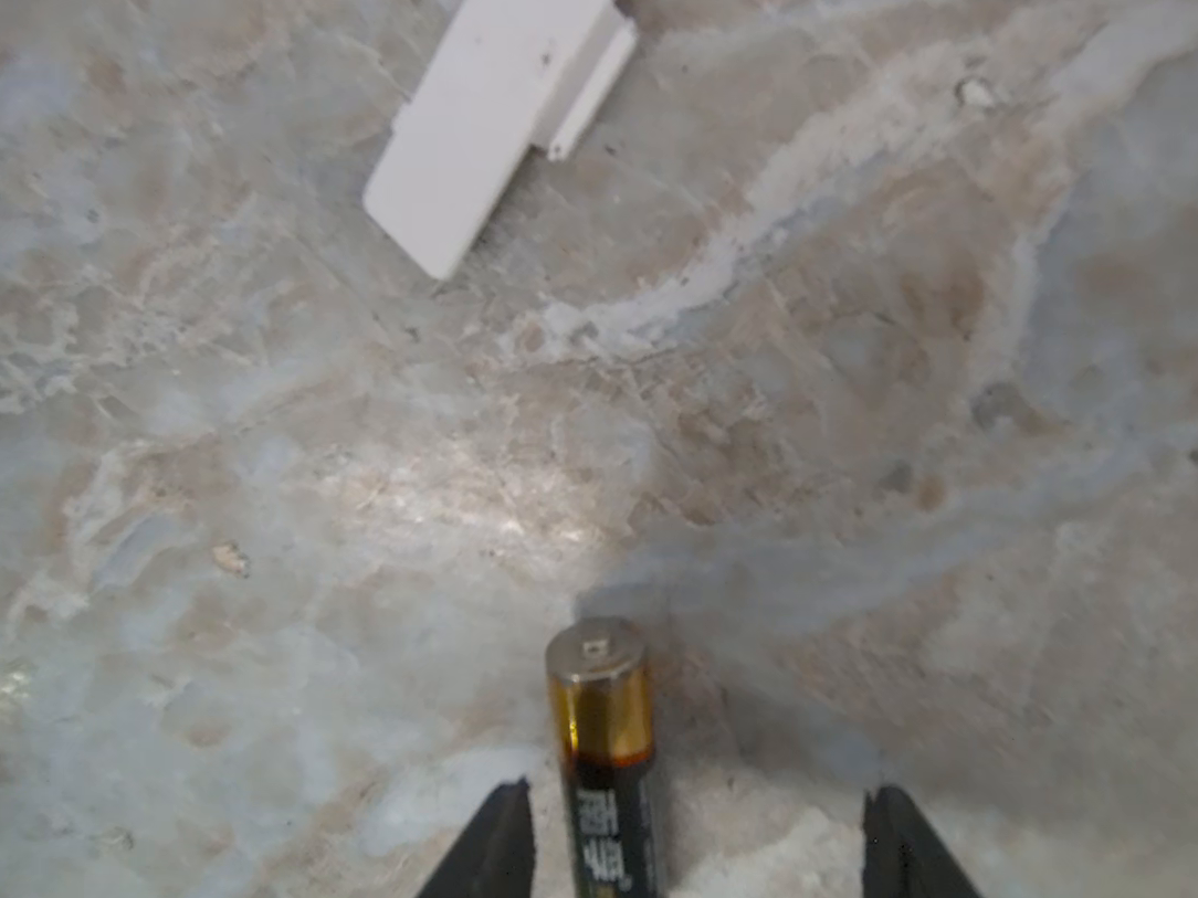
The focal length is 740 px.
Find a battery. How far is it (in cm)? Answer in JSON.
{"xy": [597, 652], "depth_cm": 10.3}
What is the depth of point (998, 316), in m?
0.095
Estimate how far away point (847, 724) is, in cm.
11.2
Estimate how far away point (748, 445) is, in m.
0.103
